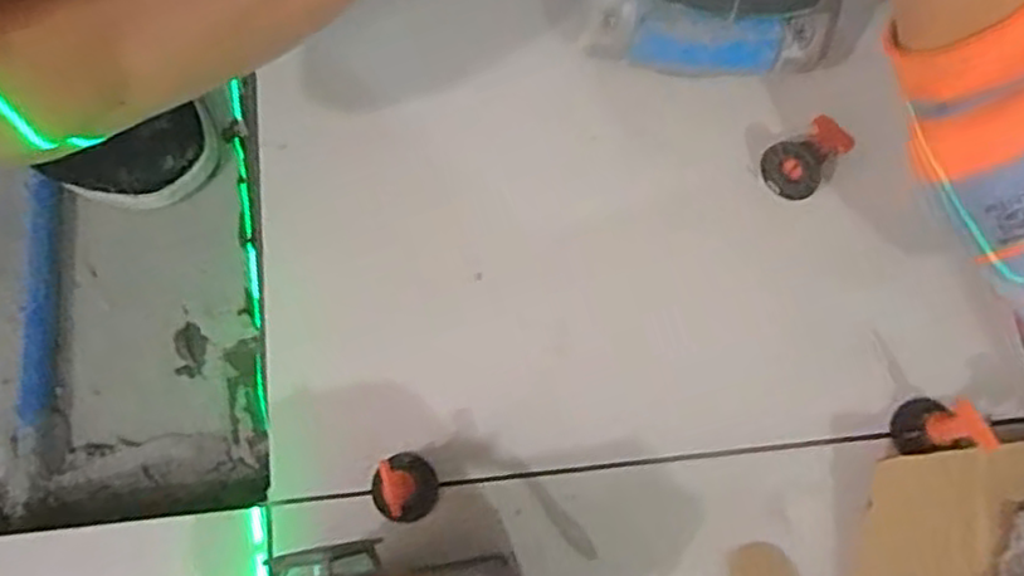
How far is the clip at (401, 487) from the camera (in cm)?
39.4
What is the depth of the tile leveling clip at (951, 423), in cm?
38.7
